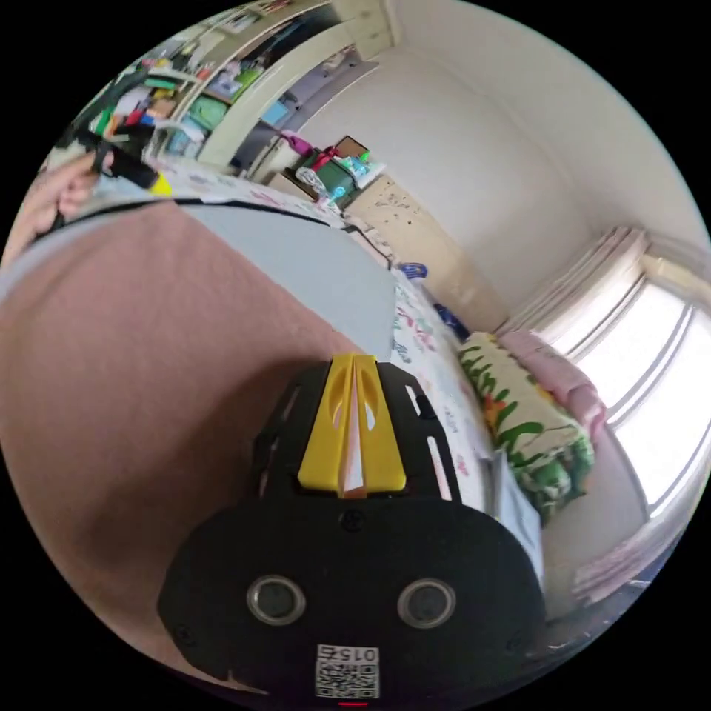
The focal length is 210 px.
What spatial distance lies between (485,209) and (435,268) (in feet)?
3.953

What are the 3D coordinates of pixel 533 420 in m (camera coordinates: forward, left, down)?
(0.730, -0.807, 0.260)

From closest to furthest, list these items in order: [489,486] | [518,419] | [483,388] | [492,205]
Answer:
[489,486] → [518,419] → [483,388] → [492,205]

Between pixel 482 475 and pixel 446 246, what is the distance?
2972 millimetres

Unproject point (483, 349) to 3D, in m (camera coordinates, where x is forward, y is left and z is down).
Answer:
(1.452, -0.993, -0.102)

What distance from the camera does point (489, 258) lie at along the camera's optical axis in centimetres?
249.5

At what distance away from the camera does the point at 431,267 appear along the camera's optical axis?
2.703 m

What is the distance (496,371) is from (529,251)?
8.843 feet

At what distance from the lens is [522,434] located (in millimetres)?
735

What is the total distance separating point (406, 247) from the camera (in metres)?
2.619

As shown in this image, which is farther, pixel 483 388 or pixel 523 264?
pixel 523 264

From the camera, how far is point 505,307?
2.773 meters

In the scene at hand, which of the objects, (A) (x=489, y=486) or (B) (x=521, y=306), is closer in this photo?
(A) (x=489, y=486)

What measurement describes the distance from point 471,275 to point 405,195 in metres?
1.483

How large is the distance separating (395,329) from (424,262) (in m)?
2.526

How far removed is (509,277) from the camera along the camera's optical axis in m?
2.551

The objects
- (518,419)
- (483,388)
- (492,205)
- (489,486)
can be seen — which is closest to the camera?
(489,486)

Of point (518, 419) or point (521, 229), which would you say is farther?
point (521, 229)

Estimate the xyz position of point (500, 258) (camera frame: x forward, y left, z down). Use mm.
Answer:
(2461, -2145, -1546)

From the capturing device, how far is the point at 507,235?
2.264 m

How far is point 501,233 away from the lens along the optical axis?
7.467ft

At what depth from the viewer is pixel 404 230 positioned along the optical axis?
252.5cm

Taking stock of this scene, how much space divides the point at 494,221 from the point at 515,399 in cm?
283.4
